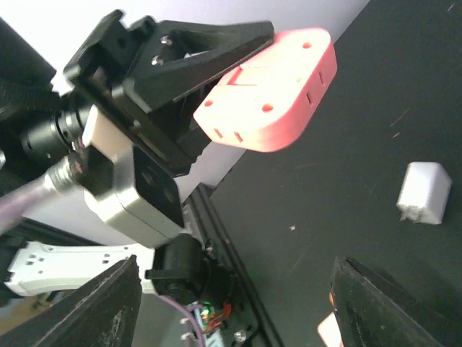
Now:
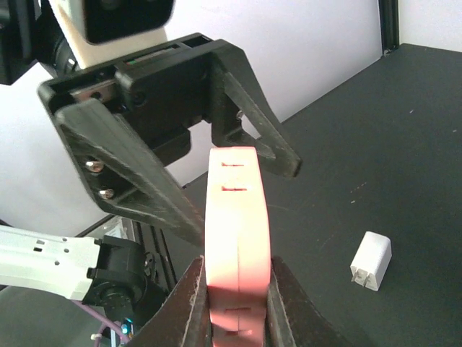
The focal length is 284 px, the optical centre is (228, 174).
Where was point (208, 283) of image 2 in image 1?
moved
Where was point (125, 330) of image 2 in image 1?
[206, 311]
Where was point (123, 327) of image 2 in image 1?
[201, 309]
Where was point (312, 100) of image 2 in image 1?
[336, 40]
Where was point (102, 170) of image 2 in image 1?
moved
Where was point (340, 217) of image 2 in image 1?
[385, 156]
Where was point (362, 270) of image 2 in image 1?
[412, 205]
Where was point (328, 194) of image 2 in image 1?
[368, 134]
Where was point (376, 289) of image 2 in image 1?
[437, 222]
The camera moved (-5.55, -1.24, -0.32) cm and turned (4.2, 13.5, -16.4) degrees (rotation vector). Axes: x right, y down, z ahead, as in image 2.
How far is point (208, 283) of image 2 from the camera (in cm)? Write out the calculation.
In image 1: it moved, so can't triangulate
Depth by eye ≈ 7.3 cm
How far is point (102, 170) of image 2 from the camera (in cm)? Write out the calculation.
In image 1: it moved, so can't triangulate
Depth by eye ≈ 14.1 cm
